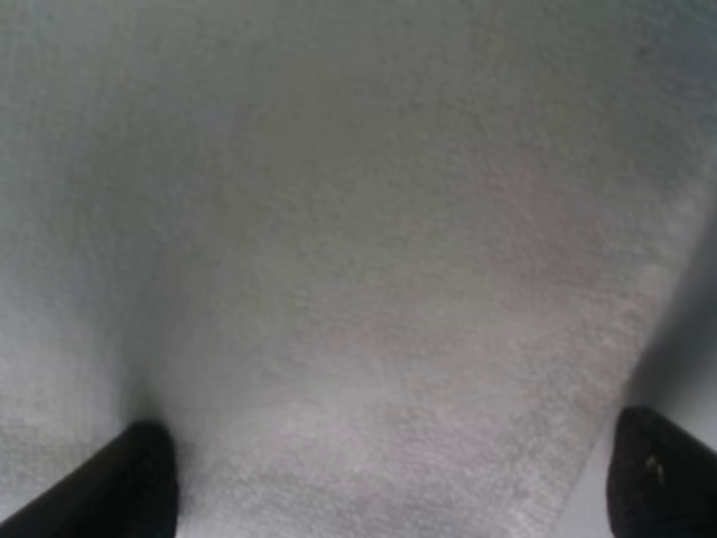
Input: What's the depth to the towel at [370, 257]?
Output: ~10.7 cm
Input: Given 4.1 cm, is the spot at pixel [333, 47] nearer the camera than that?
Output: no
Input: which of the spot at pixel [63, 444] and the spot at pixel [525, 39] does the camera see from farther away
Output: the spot at pixel [63, 444]
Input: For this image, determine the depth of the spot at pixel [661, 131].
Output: ~9.9 cm
